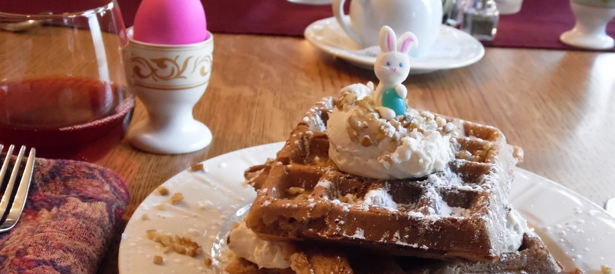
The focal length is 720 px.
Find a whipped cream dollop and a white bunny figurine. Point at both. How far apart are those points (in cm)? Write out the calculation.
Whipped cream dollop: pixel (385, 138), depth ≈ 31.9 cm
White bunny figurine: pixel (392, 72), depth ≈ 32.1 cm
Gap in the image plane ≈ 3.0 cm
Depth gap = 32.1 - 31.9 = 0.2 cm
Total distance = sqrt(gap in the image plane^2 + depth gap^2) = sqrt(3.0^2 + 0.2^2) = 3.0 cm
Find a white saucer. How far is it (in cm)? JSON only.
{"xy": [435, 60], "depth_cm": 58.3}
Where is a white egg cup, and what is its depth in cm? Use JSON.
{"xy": [168, 94], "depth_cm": 42.6}
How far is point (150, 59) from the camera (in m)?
0.413
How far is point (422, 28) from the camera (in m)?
0.568
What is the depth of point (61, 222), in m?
0.325
